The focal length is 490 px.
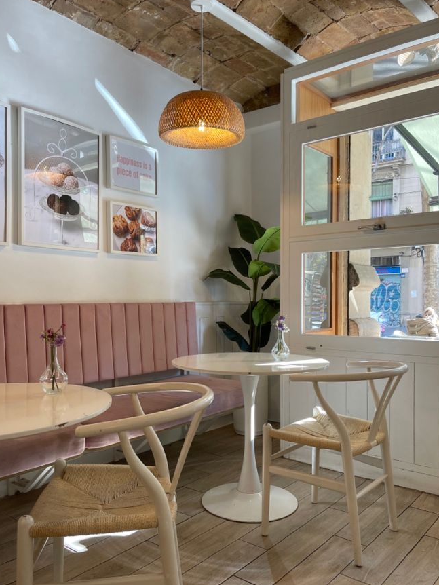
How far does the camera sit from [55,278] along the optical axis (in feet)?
10.5

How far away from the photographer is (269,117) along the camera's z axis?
15.2ft

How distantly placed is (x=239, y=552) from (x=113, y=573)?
559 mm

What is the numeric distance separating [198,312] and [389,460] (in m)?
2.25

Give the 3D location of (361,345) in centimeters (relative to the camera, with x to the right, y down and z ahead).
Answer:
(92, 34, 317)

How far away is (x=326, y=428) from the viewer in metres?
2.45

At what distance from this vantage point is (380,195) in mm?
3147

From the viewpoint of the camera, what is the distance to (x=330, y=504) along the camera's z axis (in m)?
2.69

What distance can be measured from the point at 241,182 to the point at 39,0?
2.31 m

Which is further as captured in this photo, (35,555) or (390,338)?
(390,338)

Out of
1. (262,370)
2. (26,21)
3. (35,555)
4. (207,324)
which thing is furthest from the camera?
(207,324)

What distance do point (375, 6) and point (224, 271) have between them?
2.24 meters

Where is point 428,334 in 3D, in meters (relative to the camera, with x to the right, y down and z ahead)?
(1.25, 0.25, 2.96)

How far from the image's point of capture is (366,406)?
313 cm

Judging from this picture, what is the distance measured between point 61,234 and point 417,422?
252 centimetres

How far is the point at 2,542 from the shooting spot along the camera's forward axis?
225cm

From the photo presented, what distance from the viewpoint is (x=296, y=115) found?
3.55 meters

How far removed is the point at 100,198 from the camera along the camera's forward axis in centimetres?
349

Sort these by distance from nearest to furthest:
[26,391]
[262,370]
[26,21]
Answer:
1. [26,391]
2. [262,370]
3. [26,21]

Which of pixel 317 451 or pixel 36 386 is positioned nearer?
pixel 36 386

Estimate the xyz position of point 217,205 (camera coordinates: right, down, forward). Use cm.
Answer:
(-2, -81, 457)

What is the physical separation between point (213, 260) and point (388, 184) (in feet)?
5.99

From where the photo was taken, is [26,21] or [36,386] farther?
[26,21]
